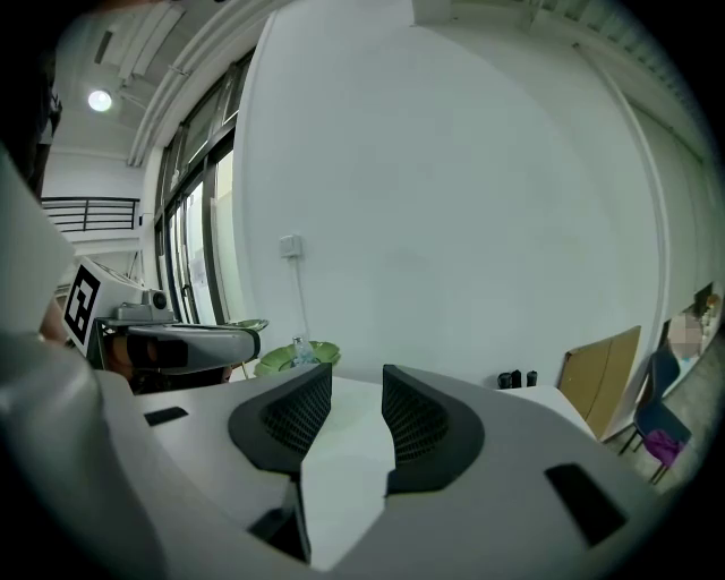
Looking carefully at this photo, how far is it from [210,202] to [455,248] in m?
2.121

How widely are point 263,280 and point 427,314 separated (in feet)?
2.402

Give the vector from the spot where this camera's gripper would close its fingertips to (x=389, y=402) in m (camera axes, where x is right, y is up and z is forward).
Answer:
(0.026, -0.022, -0.011)

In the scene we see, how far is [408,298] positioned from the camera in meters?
0.559

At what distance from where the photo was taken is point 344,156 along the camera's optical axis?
1.817 feet

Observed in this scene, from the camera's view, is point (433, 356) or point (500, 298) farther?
point (433, 356)

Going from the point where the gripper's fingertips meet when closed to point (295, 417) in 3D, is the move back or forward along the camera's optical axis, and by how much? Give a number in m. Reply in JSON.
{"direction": "back", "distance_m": 0.037}

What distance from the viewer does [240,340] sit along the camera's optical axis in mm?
111

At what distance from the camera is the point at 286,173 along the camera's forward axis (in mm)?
643

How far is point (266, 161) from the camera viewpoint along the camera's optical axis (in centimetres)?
66.8

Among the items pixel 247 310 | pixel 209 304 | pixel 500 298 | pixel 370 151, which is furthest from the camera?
pixel 209 304

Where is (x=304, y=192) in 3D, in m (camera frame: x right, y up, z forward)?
(-0.227, 0.379, 0.629)

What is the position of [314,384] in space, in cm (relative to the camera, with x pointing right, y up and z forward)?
(-2.6, -5.7, 8.8)

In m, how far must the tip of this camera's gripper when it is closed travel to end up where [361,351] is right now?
0.579

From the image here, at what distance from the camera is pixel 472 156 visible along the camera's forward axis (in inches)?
16.49

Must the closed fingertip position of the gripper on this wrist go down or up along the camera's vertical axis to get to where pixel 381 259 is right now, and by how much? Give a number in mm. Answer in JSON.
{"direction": "up", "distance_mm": 138}

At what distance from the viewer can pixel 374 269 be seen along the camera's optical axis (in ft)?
1.913

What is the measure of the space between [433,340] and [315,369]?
0.549m

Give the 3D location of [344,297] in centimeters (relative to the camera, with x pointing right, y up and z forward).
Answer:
(-5.6, -4.7, 63.6)

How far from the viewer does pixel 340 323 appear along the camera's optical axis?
0.660 meters

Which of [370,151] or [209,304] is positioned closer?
[370,151]

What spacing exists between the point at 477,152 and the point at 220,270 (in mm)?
2047

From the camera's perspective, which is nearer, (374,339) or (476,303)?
(476,303)

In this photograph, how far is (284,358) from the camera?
1.348ft

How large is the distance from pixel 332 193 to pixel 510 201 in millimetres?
614

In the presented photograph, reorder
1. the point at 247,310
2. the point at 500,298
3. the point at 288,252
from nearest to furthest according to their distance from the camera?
1. the point at 500,298
2. the point at 288,252
3. the point at 247,310

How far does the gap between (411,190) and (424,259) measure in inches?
9.09
